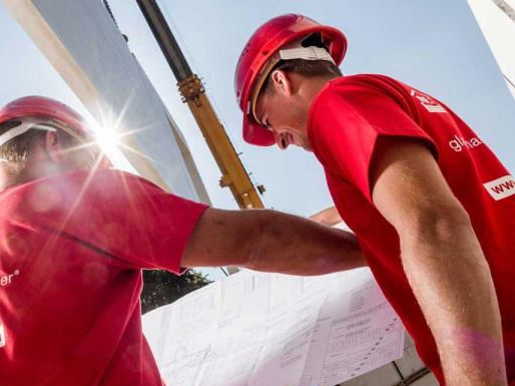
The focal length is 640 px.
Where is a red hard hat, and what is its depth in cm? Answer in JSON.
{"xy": [266, 51], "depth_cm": 123.2}
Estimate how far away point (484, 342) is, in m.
0.751
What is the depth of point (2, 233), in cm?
109.1
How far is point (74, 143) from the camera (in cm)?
130.0
